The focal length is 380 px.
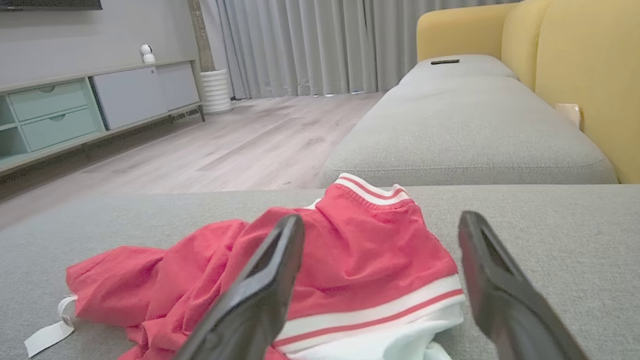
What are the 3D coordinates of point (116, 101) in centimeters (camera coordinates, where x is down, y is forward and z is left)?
(-48.2, 257.5, 124.8)

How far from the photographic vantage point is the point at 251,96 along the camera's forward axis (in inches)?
176.27

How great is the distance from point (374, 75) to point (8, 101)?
290.6cm

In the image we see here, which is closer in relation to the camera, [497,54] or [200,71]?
[497,54]

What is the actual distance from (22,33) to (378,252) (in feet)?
9.693

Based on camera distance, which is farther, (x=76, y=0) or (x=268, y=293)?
(x=76, y=0)

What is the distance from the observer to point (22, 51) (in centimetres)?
246.1

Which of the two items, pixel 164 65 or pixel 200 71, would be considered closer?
pixel 164 65

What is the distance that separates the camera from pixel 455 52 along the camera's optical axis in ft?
9.133

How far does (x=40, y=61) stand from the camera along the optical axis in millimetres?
2556

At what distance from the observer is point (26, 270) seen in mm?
433

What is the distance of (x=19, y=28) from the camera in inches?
95.78

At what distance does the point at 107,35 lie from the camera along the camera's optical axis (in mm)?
3003

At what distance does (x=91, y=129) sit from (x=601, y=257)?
2.670 meters

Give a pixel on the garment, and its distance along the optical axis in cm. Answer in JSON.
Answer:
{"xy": [345, 273], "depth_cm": 24.7}

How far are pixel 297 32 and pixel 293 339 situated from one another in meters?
4.159

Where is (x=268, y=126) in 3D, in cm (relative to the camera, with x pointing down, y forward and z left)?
(-38.9, 291.1, 37.0)

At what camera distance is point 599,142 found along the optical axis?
74.7 centimetres
